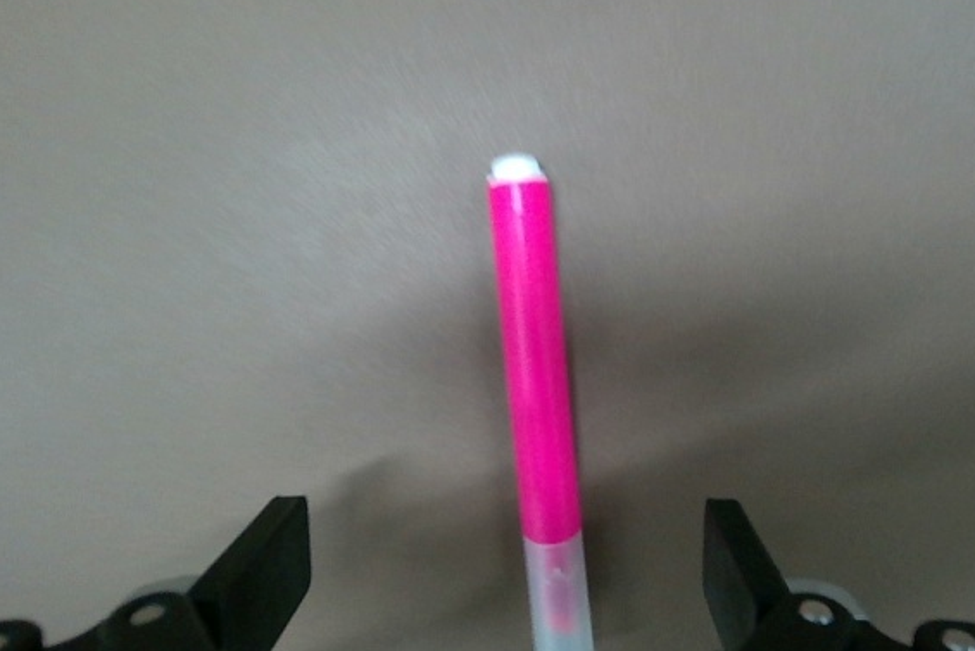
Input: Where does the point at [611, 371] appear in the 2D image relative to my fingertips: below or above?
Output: above
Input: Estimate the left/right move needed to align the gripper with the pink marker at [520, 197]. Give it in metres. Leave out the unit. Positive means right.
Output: +0.003
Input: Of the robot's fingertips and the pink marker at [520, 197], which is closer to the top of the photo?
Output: the pink marker at [520, 197]
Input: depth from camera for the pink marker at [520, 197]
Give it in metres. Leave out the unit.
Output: 0.155
